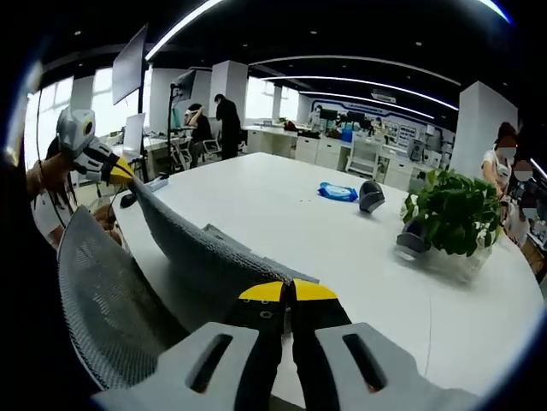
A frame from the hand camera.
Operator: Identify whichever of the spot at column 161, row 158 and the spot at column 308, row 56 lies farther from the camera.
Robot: The spot at column 308, row 56
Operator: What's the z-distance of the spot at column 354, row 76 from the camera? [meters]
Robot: About 4.01 metres
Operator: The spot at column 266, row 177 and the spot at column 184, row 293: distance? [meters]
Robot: About 0.71 metres
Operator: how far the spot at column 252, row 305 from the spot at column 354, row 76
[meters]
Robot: About 5.72 metres
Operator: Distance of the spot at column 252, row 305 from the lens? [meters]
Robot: About 0.08 metres
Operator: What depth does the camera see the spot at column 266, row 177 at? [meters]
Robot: About 0.92 metres
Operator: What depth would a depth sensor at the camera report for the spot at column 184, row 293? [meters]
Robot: About 0.29 metres
